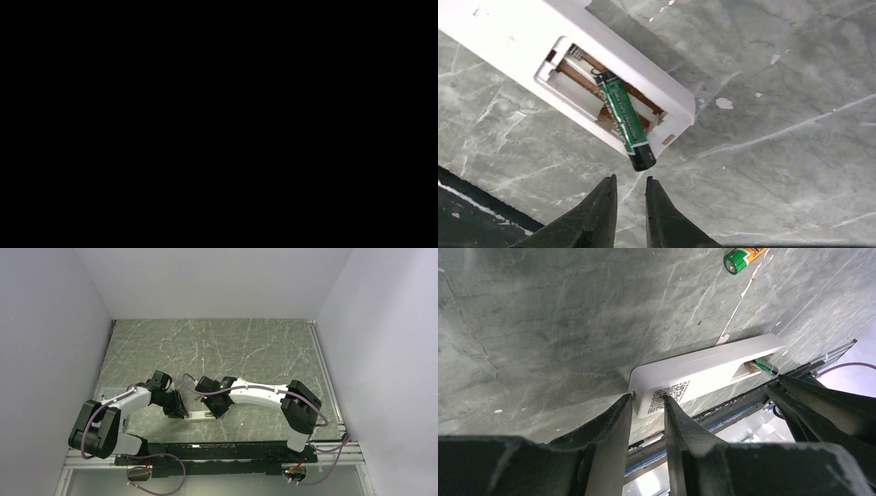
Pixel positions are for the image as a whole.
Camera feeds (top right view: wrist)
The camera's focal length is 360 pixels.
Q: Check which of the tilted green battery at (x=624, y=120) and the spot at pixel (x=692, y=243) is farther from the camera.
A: the tilted green battery at (x=624, y=120)
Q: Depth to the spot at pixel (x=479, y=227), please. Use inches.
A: 8.9 in
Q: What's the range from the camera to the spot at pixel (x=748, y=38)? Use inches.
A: 5.9 in
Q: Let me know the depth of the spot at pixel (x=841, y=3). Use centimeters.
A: 14.1 cm
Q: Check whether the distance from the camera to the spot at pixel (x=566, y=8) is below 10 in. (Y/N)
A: Y
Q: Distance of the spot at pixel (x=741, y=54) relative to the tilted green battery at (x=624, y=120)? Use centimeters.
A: 5.7 cm
